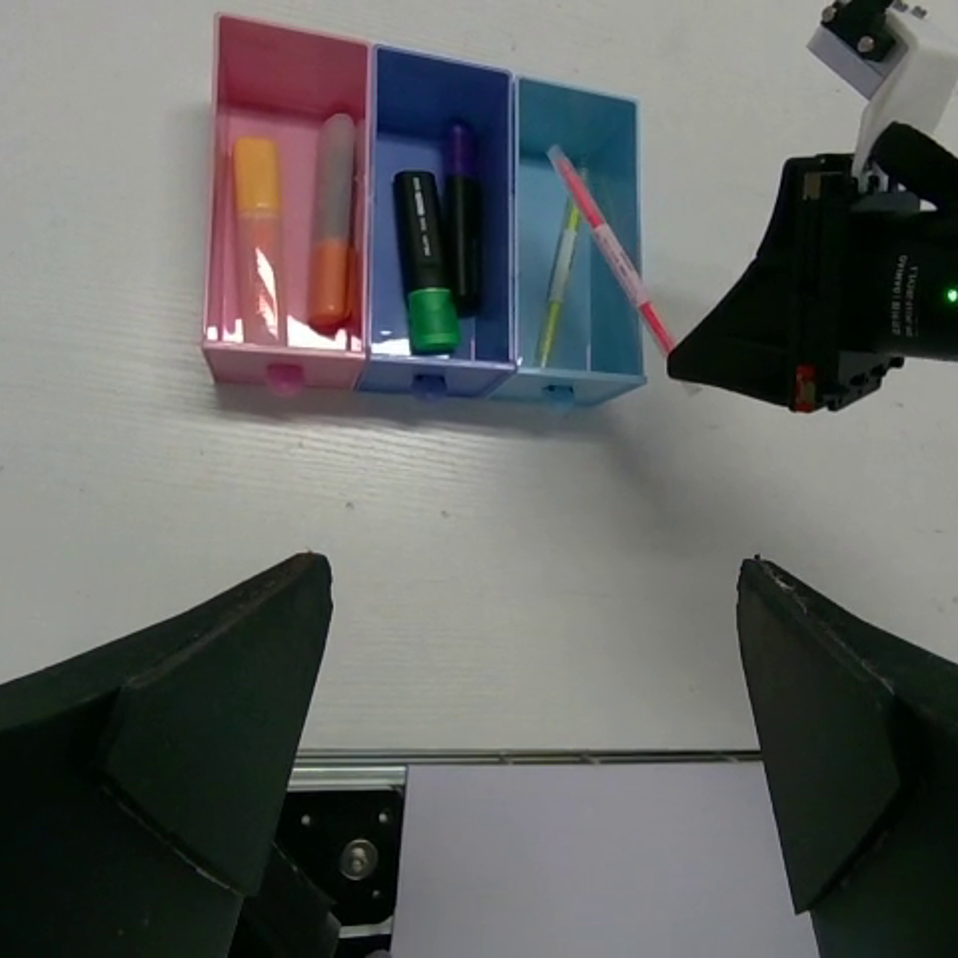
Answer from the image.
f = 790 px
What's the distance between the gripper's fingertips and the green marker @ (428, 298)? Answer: 12.9 inches
